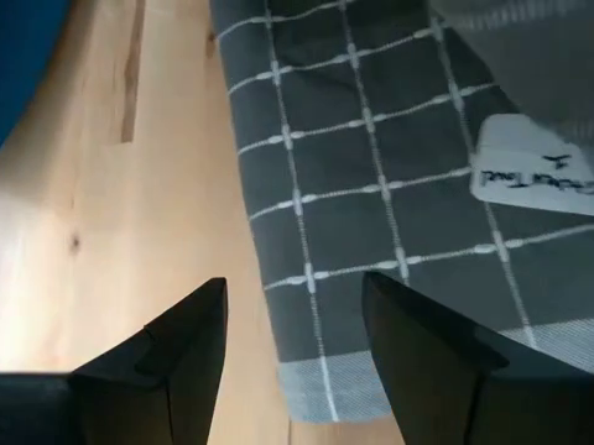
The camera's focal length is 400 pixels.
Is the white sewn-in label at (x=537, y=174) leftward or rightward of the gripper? right
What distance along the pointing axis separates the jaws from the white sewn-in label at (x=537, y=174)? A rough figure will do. roughly 4 centimeters
